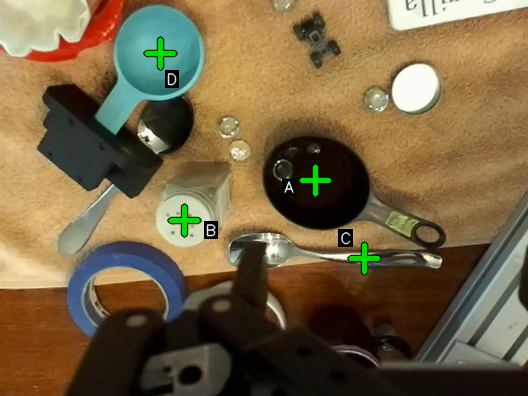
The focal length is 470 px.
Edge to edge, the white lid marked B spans 40 millimeters.
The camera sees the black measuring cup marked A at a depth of 436 millimeters.
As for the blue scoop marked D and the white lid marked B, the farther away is the blue scoop.
